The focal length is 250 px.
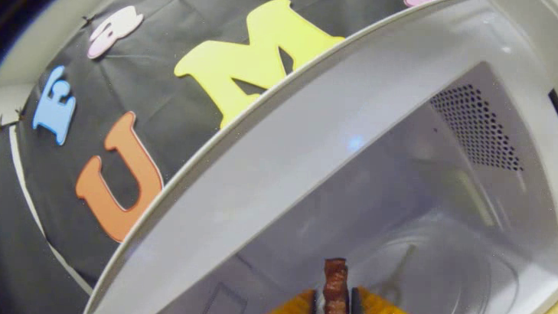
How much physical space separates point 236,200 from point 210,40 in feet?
2.18

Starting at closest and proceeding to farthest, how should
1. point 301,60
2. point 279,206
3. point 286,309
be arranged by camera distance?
1. point 279,206
2. point 286,309
3. point 301,60

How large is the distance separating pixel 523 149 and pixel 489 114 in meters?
0.03

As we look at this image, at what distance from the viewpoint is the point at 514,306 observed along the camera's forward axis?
0.08 metres

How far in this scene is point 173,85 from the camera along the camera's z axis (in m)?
0.58

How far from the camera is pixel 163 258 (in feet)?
0.28

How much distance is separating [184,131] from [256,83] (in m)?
0.20

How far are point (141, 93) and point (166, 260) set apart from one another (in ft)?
2.13

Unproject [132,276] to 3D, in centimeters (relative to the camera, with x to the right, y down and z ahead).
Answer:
(-7.1, 5.6, 8.5)

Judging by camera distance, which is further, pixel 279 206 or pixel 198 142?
pixel 198 142

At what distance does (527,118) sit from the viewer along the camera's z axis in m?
0.07

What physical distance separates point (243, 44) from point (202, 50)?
4.45 inches

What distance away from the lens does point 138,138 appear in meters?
0.55

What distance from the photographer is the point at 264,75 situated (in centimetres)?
53.0

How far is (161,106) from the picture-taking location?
0.57 metres

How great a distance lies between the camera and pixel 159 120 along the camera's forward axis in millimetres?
561

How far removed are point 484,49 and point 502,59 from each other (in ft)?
0.04

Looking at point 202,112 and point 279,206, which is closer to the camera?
point 279,206

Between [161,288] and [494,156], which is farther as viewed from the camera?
[494,156]

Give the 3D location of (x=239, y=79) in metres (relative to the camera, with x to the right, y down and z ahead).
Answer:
(-0.095, -0.205, 0.543)

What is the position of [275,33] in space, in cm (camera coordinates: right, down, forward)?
(-2.2, -33.9, 52.4)

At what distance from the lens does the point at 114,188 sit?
0.53 m

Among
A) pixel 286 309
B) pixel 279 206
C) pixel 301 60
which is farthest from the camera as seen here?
pixel 301 60
